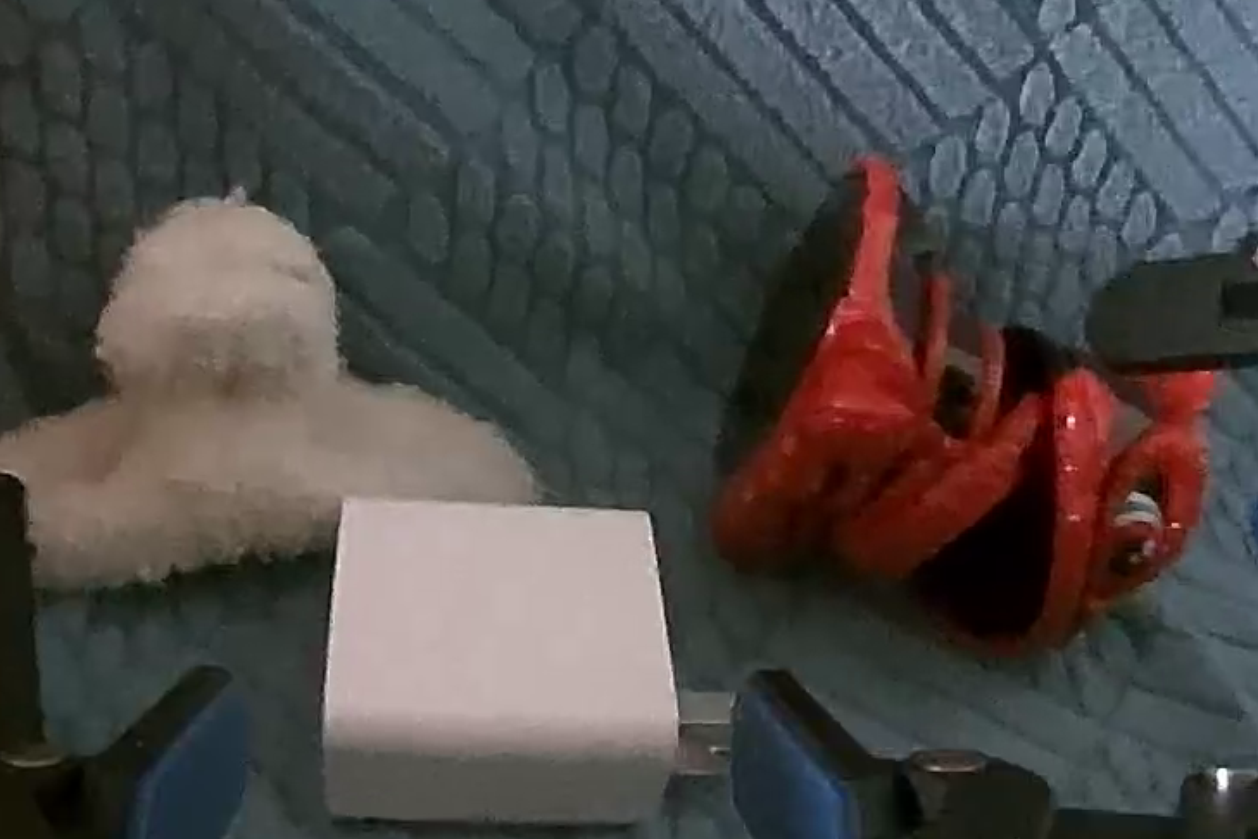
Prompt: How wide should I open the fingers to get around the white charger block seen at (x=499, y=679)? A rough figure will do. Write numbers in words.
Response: fifty-one millimetres

